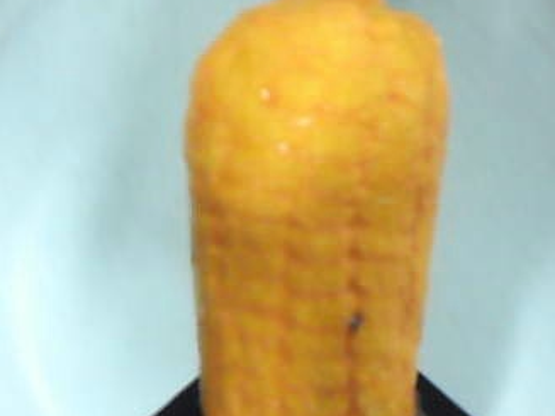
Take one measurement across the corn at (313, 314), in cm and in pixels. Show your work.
Physical span ≈ 2.9 cm
Opposite edges: (199, 314), (421, 314)
Span in pixels = 421 − 199 = 222 px
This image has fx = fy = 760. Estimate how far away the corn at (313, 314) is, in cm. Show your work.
Distance from the camera = focal length × physical span ÷ span in pixels = 760 × 2.9 ÷ 222 = 9.9 cm
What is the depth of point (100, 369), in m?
0.167
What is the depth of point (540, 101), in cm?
15.6
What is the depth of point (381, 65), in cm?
9.0
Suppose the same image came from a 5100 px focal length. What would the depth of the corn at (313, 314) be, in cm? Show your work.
Distance from the camera = focal length × physical span ÷ span in pixels = 5100 × 2.9 ÷ 222 = 66.6 cm
